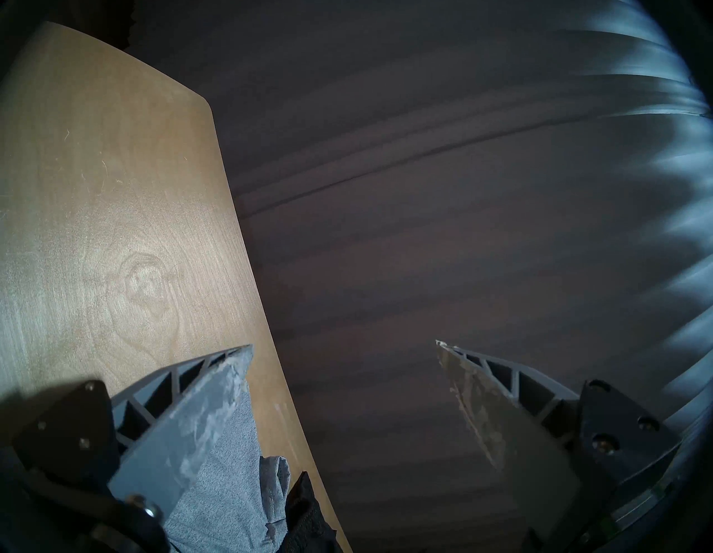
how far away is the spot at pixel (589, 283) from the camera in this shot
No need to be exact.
78 centimeters
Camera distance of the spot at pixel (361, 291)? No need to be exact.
92 centimeters
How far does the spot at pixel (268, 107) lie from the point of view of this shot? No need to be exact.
88 centimeters
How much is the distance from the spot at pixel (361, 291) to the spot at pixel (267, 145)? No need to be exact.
60 centimeters
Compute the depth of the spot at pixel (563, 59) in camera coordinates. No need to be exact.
68 centimeters
